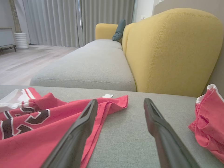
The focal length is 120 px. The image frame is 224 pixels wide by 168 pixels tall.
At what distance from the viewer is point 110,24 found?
2.654m

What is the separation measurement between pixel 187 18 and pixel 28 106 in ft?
1.846

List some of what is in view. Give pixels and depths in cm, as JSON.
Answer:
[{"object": "hem", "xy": [100, 121], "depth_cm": 23.5}]

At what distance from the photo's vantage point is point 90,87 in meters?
0.583

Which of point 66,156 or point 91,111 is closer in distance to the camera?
point 66,156

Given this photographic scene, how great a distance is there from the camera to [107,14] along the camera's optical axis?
336.5 centimetres

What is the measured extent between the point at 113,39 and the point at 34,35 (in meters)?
2.765

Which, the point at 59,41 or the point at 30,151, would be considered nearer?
the point at 30,151

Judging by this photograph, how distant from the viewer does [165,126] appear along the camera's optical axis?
2.85 inches

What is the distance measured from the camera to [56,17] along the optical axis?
3.410 meters

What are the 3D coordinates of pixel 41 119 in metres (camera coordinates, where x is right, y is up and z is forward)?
(-0.139, -0.071, 0.229)

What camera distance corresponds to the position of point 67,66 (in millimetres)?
676

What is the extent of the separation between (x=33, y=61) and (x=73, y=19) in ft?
6.520

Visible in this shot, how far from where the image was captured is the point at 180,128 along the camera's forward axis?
24.5cm

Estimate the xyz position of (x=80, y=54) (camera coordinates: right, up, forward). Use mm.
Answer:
(-256, 244, 982)

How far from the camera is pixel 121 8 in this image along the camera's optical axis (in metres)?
3.287

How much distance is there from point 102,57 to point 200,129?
790 mm

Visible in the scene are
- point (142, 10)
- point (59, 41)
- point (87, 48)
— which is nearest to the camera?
point (87, 48)
